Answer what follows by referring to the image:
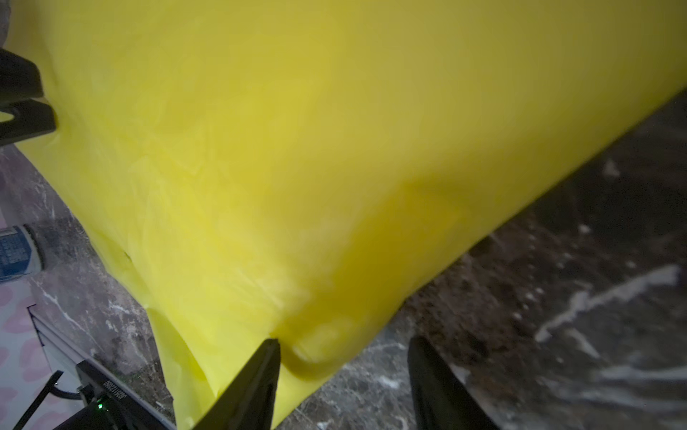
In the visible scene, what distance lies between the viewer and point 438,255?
0.284ft

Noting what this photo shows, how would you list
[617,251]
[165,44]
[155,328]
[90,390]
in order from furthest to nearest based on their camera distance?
[90,390] → [155,328] → [165,44] → [617,251]

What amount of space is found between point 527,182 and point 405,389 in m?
0.09

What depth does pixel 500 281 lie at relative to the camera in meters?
0.08

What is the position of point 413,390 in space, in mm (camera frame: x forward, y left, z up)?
(92, -28, -62)

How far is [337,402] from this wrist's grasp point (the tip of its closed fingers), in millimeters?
54

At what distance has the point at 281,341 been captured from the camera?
0.384 ft

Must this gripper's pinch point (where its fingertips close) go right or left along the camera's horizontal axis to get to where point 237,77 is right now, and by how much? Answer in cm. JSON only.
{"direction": "left", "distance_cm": 3.5}

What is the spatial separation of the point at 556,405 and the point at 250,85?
143 millimetres

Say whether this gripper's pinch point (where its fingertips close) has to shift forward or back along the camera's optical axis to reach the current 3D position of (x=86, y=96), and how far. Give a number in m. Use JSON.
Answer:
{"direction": "forward", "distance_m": 0.032}

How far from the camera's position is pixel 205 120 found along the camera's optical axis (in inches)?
3.48

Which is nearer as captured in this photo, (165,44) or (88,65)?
(165,44)

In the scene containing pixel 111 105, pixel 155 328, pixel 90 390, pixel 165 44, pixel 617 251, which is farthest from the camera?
pixel 90 390

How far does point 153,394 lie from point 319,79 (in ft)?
1.12

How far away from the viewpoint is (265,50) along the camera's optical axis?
0.247ft

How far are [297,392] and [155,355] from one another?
0.643 ft

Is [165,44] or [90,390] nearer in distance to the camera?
[165,44]

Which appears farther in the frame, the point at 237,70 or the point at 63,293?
the point at 63,293

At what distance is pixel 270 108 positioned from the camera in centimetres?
7.8

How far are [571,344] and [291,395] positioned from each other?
0.11 metres

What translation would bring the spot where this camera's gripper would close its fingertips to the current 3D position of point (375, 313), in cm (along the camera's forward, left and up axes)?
(0.6, -1.4, 1.2)

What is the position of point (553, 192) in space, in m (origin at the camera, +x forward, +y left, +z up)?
(0.069, -0.061, 0.006)

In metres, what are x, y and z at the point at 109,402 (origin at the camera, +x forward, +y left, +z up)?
(0.286, 0.275, -0.207)

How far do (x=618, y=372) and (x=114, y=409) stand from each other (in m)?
0.44

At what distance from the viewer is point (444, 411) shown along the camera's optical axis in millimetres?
66

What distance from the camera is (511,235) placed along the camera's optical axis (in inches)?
2.99

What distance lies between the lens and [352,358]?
0.371 feet
